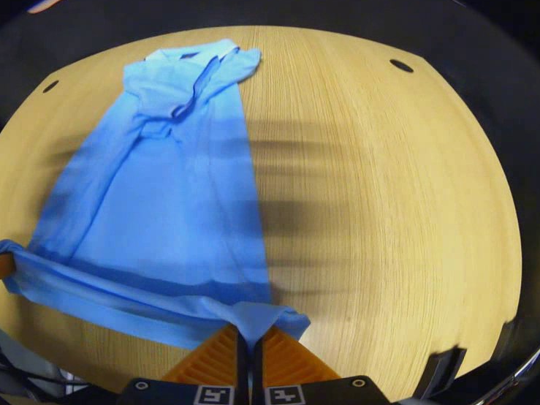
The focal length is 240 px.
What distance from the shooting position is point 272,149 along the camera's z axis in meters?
0.234

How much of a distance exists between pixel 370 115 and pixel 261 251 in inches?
9.42

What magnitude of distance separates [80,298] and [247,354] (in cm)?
17.0

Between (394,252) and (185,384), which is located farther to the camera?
(394,252)

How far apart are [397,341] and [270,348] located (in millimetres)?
142

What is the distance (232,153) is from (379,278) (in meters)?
0.193

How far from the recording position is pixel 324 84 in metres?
0.294

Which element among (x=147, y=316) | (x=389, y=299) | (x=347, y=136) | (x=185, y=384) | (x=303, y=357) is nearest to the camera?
(x=185, y=384)

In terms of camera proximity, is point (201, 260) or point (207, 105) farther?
point (207, 105)

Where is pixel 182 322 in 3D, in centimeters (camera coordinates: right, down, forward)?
(-6.6, 10.3, 14.8)

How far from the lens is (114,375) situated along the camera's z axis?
0.409 feet

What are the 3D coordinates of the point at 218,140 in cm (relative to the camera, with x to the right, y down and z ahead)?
(-5.3, -7.4, 23.3)

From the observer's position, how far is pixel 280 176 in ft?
0.721

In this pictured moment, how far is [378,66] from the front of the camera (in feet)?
1.140

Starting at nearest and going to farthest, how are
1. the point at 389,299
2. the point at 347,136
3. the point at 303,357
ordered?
the point at 303,357 < the point at 389,299 < the point at 347,136

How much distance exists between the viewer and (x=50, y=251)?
0.161 metres

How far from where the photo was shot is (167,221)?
0.630 feet

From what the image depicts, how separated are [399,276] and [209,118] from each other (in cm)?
27.3

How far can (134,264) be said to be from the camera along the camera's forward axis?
0.173 meters

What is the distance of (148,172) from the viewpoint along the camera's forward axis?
0.703ft

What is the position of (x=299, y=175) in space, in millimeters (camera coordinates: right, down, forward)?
(28, -30, 221)

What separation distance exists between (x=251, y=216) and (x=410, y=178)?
7.22 inches

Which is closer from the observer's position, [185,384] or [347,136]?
[185,384]
